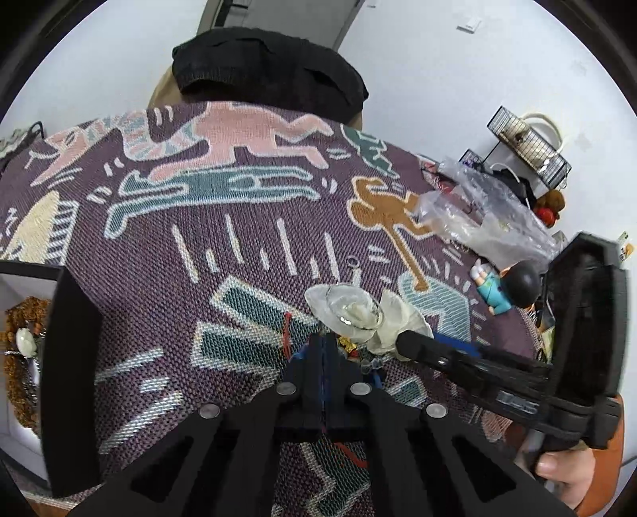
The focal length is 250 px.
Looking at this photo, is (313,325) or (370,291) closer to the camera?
(313,325)

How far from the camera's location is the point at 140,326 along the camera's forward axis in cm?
12.6

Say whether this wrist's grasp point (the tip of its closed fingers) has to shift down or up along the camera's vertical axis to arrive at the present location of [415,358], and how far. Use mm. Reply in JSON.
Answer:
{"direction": "down", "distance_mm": 19}

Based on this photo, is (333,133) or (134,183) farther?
(333,133)

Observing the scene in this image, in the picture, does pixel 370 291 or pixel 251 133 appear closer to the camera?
pixel 370 291

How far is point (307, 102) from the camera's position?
42.9cm

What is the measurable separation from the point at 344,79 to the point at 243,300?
0.559 m

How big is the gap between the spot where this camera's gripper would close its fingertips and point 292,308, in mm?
53

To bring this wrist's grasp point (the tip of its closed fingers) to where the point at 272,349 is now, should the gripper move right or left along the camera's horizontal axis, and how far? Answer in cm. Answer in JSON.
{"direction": "left", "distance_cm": 3.1}

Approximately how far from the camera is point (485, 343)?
0.773 feet

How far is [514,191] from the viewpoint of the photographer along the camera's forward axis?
1.080ft

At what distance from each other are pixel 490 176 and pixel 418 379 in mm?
386

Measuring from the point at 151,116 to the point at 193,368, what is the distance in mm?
319

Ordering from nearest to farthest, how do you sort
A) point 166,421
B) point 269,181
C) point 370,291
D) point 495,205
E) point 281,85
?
point 166,421, point 370,291, point 269,181, point 495,205, point 281,85

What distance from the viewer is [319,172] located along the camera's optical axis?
0.297 meters

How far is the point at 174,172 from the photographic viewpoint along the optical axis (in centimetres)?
20.9

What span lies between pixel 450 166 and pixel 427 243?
16.4 centimetres

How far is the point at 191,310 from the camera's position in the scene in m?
0.147

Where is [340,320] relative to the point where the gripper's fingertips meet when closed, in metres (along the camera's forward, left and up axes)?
(0.049, -0.015, 0.002)

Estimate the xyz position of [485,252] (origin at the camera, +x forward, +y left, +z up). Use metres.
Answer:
(0.278, -0.223, 0.032)

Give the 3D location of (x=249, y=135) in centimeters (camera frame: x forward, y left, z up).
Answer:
(28.5, 9.8, 19.3)

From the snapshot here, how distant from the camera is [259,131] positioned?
292 millimetres

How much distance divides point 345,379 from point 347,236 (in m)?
0.174

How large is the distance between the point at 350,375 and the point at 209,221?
0.559ft

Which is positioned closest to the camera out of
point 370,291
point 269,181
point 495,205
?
point 370,291

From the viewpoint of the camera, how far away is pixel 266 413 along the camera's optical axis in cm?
6.9

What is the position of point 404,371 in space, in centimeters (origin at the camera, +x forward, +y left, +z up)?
(18.1, -6.8, -7.7)
